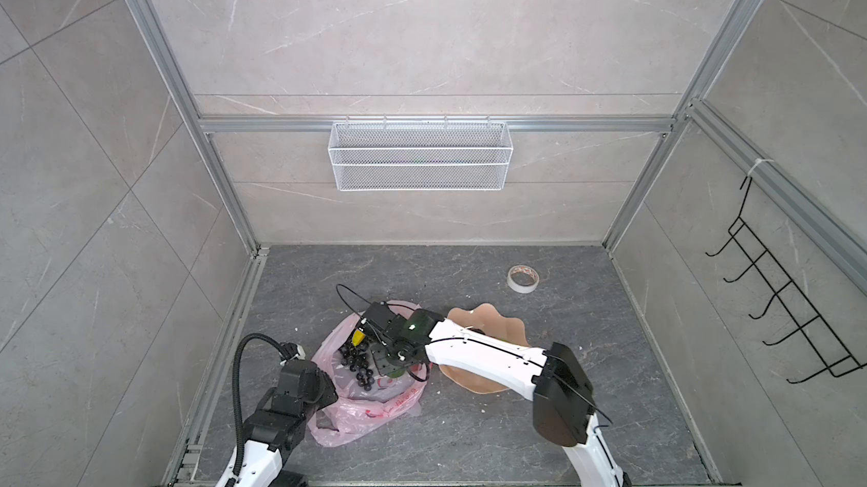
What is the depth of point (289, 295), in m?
1.105
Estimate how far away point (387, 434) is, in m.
0.854
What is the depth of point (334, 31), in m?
0.783
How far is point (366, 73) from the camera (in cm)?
84.9
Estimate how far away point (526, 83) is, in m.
0.868
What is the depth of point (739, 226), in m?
0.774
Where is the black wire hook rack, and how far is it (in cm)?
(755, 251), 75.1 cm
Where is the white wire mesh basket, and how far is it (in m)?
(362, 163), 0.894 m
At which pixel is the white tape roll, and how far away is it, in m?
(512, 286), 1.108 m
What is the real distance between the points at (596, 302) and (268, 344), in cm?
89.8
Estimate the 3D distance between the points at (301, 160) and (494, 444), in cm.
86.9
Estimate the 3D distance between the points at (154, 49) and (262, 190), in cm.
40.0
